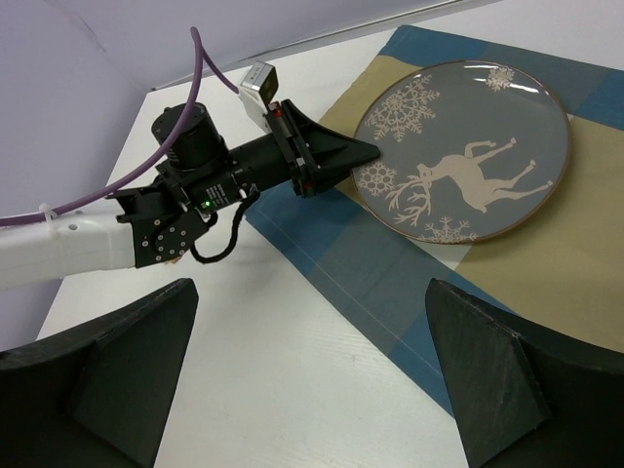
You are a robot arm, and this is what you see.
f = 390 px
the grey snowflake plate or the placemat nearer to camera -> The placemat is in front.
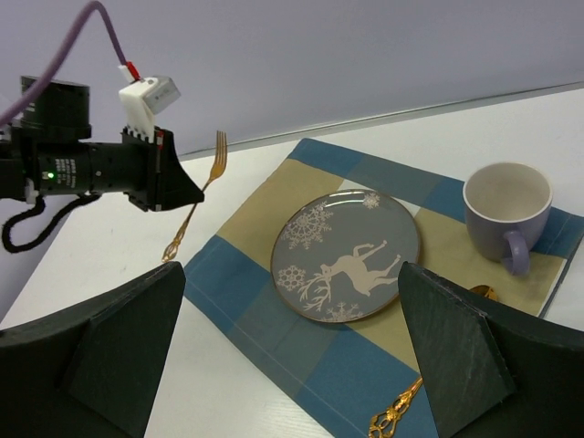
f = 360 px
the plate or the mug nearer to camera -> The mug is in front.
